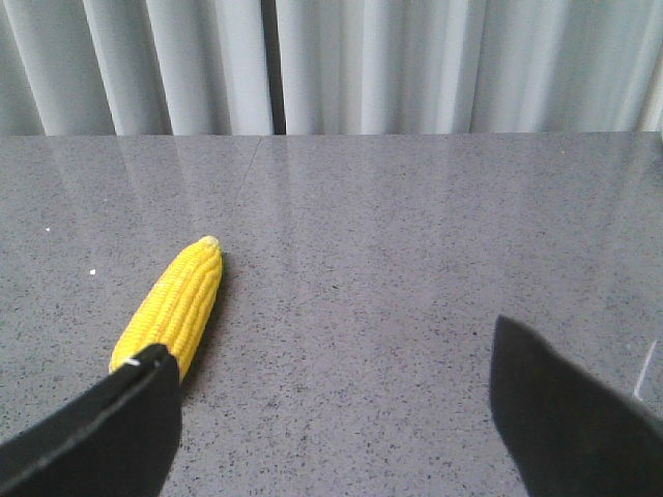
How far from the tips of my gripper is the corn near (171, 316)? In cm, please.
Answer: 27.3 cm away.
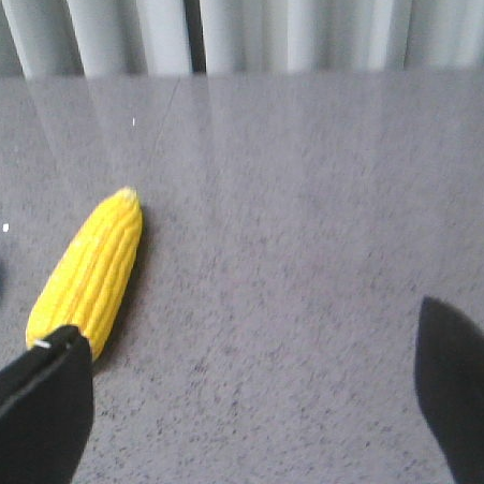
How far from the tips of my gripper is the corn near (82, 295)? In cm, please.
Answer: 25.5 cm away.
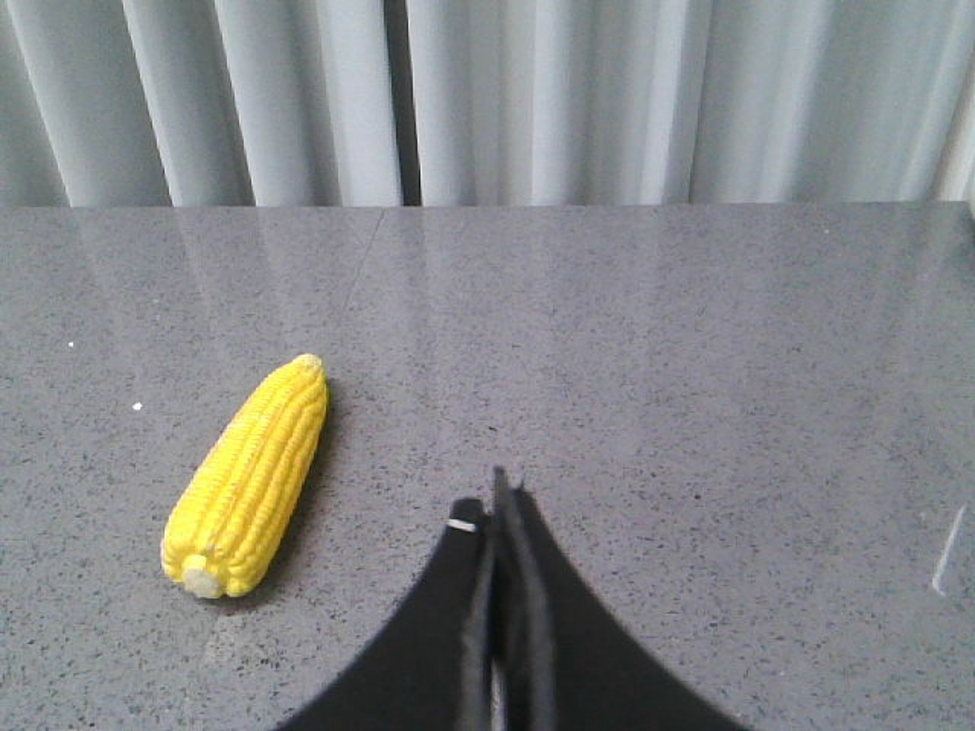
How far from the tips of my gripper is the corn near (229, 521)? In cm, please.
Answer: 25.7 cm away.
